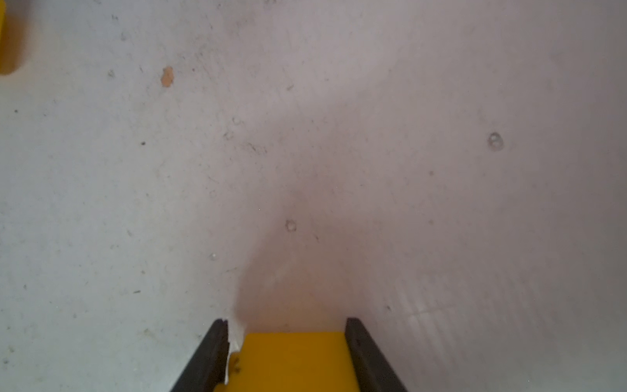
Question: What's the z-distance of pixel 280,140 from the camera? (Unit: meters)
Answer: ~0.099 meters

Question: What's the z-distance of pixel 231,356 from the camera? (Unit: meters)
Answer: ~0.085 meters

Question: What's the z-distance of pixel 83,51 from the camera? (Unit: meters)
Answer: ~0.096 meters

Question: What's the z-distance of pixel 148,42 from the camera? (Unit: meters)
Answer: ~0.097 meters

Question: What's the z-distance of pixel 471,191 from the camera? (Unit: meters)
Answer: ~0.100 meters

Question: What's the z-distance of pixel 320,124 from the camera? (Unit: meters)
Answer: ~0.099 meters

